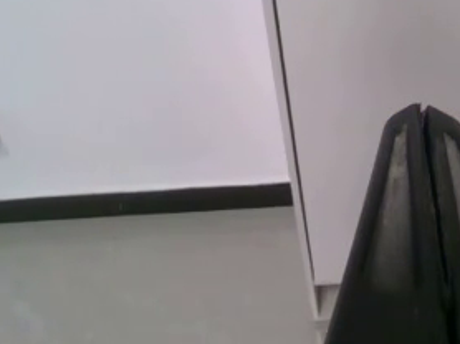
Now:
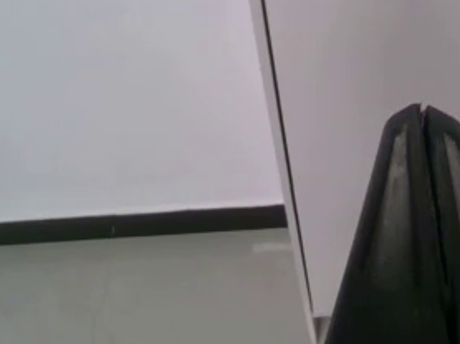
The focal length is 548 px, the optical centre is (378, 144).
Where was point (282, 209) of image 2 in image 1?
[288, 187]
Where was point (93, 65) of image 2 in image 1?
[105, 43]
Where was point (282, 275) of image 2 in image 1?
[284, 250]
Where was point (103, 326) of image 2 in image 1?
[113, 298]
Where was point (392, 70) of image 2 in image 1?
[389, 34]
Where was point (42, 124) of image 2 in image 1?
[55, 102]
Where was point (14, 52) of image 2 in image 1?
[30, 30]
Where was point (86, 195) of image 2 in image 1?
[97, 173]
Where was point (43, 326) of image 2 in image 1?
[56, 298]
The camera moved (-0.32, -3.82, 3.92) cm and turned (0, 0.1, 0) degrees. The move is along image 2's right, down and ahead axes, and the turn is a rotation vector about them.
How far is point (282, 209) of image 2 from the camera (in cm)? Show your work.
Match in image 1: (288, 187)
Lens distortion: small
Without the rotation = (288, 187) rotated by (0, -0.1, 0) degrees = (287, 187)
Disparity in y = 187 - 209 = -22 px
Pixels from centre = 187 - 144 = 43 px
Depth = (focal length * move down - pixels from centre * move ahead) / disparity = (548 * (-3.82) - 43 * 3.92) / (-22) = (-2093.36 - 168.56) / (-22) = -2261.92 / (-22) = 102.8 cm
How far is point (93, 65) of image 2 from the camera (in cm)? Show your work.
Match in image 1: (105, 43)
Lens distortion: small
Without the rotation = (105, 43) rotated by (0, -0.1, 0) degrees = (104, 43)
Disparity in y = 43 - 65 = -22 px
Pixels from centre = 43 - 144 = -101 px
Depth = (focal length * move down - pixels from centre * move ahead) / disparity = (548 * (-3.82) - (-101) * 3.92) / (-22) = (-2093.36 - (-395.92)) / (-22) = -1697.44 / (-22) = 77.2 cm
